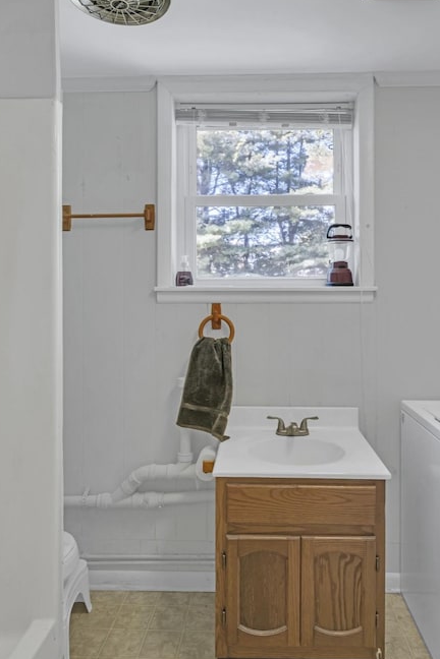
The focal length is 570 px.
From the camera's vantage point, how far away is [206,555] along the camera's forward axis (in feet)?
8.63

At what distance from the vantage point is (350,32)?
201 cm

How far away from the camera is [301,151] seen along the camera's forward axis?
2.62m

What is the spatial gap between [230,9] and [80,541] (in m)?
2.31

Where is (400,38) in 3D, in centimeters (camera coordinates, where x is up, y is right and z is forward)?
(111, 69, 205)

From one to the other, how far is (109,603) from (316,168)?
2.15m

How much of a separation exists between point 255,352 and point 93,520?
1.06 meters

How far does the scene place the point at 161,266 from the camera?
253cm

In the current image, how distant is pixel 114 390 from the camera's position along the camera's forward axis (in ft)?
8.53

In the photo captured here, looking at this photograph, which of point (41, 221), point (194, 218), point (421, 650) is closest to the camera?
point (41, 221)

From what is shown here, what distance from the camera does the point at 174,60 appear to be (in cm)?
231

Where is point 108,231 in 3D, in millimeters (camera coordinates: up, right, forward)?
(447, -502, 2556)

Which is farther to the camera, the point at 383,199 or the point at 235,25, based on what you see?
the point at 383,199

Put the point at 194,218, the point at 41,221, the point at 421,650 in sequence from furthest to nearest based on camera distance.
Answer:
1. the point at 194,218
2. the point at 421,650
3. the point at 41,221

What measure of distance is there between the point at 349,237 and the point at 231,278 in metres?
0.58

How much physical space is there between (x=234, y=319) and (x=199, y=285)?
241 mm

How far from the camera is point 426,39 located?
2.05 metres

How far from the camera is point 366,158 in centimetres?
244

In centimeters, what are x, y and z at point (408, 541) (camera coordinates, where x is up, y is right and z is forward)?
(-88, 79, 240)

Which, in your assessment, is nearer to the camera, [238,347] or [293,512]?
[293,512]

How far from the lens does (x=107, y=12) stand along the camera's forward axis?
5.55 feet

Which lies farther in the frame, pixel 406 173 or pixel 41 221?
pixel 406 173

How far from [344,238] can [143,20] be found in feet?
4.05
